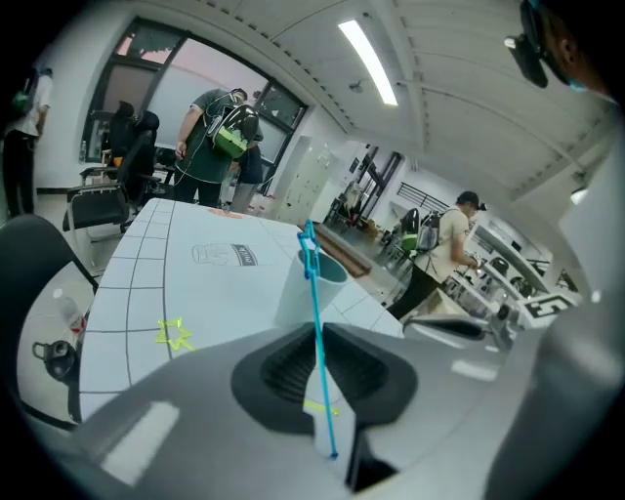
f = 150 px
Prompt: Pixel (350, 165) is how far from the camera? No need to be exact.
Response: 3.9 meters

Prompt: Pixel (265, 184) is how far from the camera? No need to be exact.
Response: 2.9 meters

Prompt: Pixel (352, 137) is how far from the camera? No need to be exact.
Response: 3.1 meters

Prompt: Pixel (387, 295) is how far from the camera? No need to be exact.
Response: 2.5 meters

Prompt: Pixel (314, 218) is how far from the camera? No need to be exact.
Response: 3.5 meters

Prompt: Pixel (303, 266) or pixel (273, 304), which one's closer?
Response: pixel (303, 266)

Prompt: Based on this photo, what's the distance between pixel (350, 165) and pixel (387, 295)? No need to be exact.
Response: 3.6 meters

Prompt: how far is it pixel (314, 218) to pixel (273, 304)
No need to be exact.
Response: 3.4 meters

